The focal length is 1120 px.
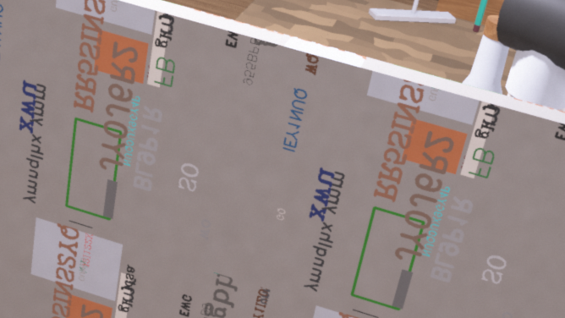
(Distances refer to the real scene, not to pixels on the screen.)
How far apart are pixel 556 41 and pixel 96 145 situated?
392 mm

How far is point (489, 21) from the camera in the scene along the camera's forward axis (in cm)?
112.4

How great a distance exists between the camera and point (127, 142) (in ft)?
2.60

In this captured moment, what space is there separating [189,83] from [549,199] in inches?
9.87

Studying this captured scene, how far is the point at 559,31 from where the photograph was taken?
92.4cm

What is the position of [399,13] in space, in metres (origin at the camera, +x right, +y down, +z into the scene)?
(0.206, -0.255, 1.971)

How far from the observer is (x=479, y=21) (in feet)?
5.87

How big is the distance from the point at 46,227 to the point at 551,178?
0.37m

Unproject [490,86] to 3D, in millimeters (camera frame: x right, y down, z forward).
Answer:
(213, -74, 1146)

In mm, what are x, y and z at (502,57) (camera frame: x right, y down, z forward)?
(223, -103, 1134)

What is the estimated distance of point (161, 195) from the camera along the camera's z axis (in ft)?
2.64

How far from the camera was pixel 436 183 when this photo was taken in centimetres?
74.2

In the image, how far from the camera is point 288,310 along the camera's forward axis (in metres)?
0.81

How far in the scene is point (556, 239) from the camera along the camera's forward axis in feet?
2.41

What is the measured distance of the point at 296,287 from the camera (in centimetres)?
80.6
